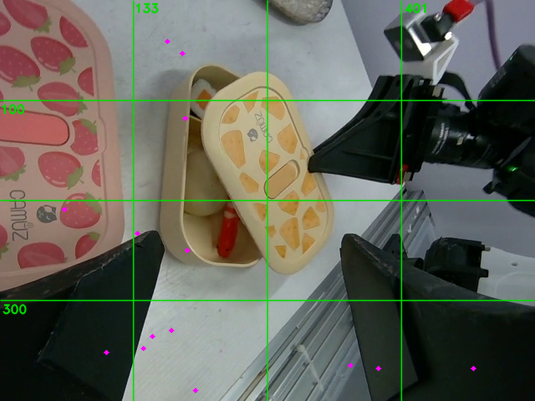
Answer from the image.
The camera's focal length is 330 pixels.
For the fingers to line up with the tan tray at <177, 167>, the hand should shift 6.4 cm to the left.
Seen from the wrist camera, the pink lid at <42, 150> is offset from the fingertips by 12.4 cm to the left.
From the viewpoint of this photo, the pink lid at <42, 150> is 19.0 cm away.
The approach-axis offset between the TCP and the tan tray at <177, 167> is 11.1 cm.
